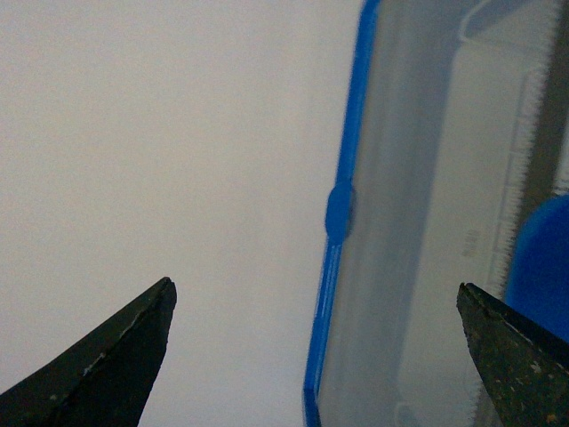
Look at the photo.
1. How far into the scene is the spot at [55, 95], counting from the camera?
Roughly 452 mm from the viewpoint.
2. From the camera's viewpoint, is the spot at [555, 336] closer in than the spot at [114, 265]? Reply YES or NO.
YES
3. The spot at [89, 380] is less than 50 mm from camera, true? Reply YES or NO.
NO
4. Range to the spot at [244, 153]?
Somewhere near 496 mm.
5. Along the viewing direction, how far away is the spot at [120, 242]?
485 mm or so.
6. If I'm looking through this camera, how far away is the spot at [262, 253]?
Depth: 515 mm.
